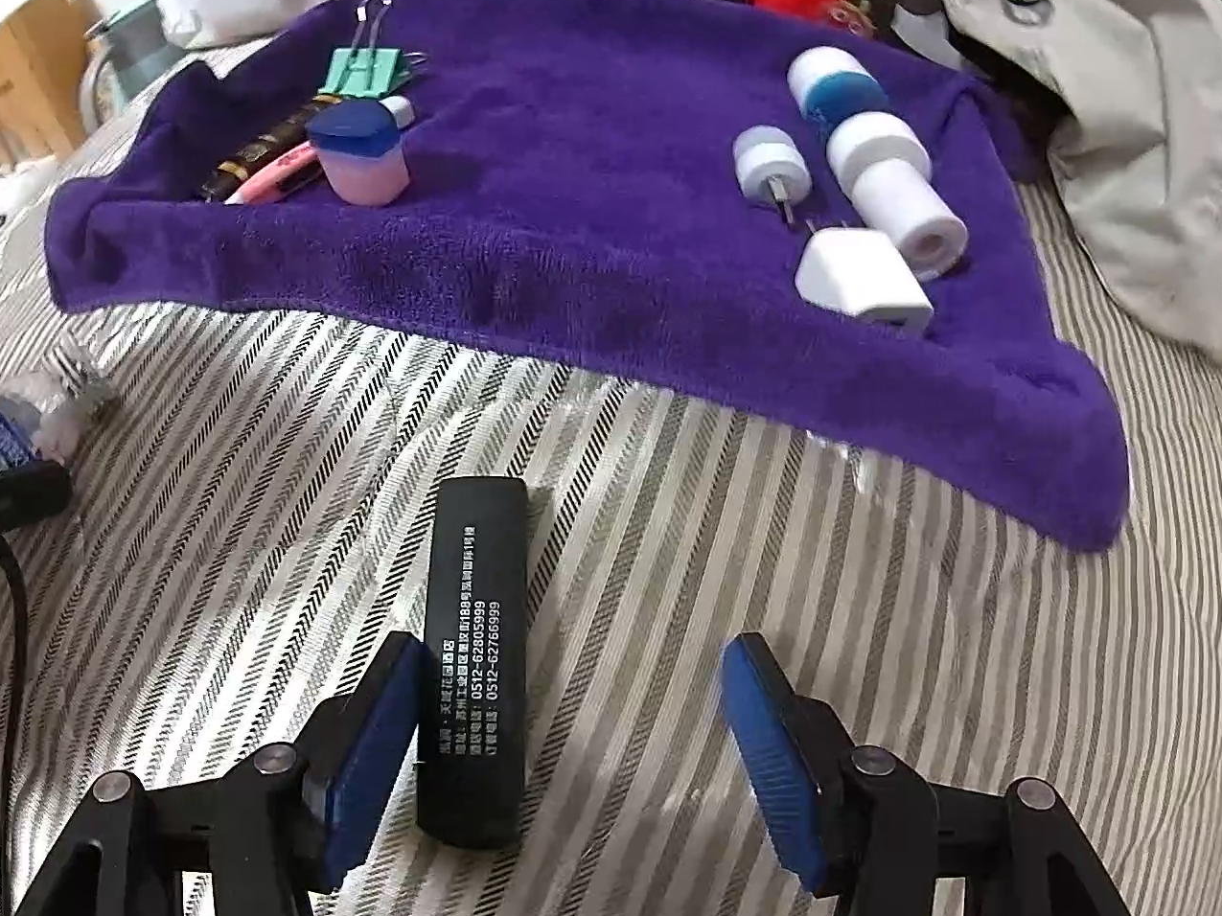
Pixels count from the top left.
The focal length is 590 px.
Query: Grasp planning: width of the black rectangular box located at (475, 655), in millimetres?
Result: 20 mm.
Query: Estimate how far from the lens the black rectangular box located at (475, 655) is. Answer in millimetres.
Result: 115 mm.
